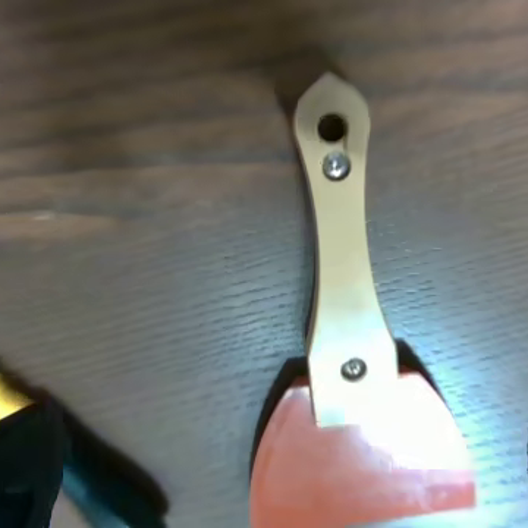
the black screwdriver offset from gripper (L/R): 0.075 meters to the left
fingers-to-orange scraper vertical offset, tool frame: 0.085 meters down
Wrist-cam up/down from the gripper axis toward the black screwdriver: down
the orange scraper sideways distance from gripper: 0.025 meters to the right
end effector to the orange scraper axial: 0.067 meters
